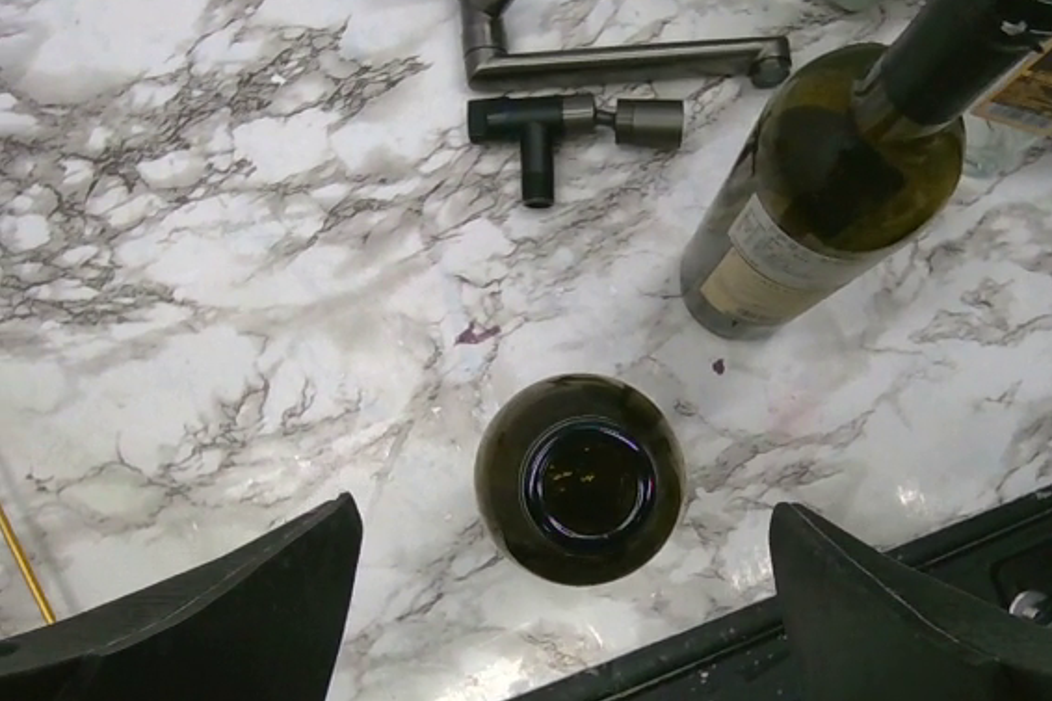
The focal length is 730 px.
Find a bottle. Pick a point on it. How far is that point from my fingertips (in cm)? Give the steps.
Where the fingertips would meet: pixel (564, 520), depth: about 14.9 cm
Bottle: pixel (848, 162), depth: about 23.4 cm
Forward = object depth - fingertip depth = 23.4 - 14.9 = 8.5 cm
Right of the fingertips: about 8.8 cm
Down from the fingertips: about -10.4 cm
Distance = sqrt(forward^2 + right^2 + down^2) = sqrt(8.5^2 + 8.8^2 + (-10.4)^2) = 16.1 cm
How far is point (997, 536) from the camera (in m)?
0.440
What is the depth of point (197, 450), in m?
0.426
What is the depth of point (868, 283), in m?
0.448
